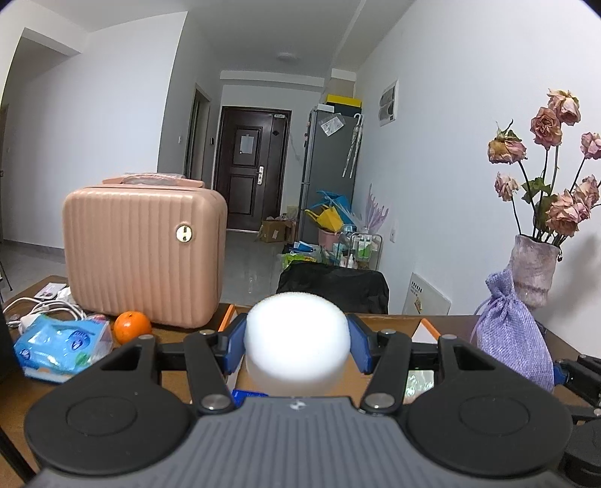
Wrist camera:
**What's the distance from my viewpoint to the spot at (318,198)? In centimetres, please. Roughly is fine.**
about 290 centimetres

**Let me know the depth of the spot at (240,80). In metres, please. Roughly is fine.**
about 3.89 metres

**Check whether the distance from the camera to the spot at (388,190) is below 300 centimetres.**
yes

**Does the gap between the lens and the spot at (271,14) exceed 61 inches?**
yes

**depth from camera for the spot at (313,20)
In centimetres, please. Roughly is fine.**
about 212 centimetres

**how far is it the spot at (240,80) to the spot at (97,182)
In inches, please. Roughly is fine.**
about 112 inches

